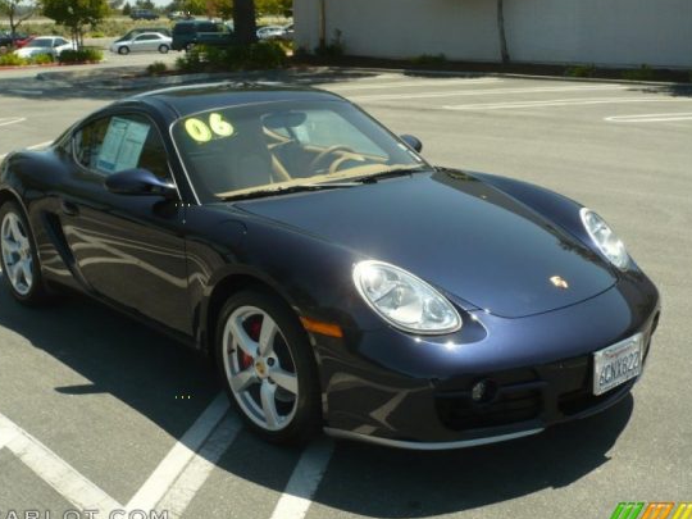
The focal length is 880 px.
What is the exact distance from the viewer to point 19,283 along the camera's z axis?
5.89m

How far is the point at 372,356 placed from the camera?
3.34 meters

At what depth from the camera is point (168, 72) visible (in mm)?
28008

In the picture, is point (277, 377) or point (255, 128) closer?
point (277, 377)

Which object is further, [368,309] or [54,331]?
[54,331]

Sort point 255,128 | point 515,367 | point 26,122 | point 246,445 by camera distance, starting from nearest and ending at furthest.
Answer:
point 515,367 < point 246,445 < point 255,128 < point 26,122

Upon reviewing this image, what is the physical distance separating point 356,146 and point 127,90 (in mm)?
19993

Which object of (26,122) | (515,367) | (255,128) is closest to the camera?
(515,367)

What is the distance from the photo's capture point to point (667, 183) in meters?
9.45

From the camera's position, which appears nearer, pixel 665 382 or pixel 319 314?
pixel 319 314

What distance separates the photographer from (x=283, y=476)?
3631 millimetres

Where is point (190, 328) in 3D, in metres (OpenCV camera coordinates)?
(-0.76, 0.34, 4.29)

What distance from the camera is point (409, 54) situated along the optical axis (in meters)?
30.3

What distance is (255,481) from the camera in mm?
3608

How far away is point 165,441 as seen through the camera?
13.1 feet

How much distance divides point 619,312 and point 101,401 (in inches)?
99.3

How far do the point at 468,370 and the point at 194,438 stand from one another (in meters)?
1.42

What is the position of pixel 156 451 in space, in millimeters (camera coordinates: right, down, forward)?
(-840, 854, 3905)

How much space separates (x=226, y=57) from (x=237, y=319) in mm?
25338

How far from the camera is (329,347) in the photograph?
3448 mm

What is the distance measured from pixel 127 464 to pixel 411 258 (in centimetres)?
151

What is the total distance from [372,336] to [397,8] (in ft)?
93.4

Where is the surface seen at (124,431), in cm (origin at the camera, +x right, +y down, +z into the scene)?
(-103, 80, 409)
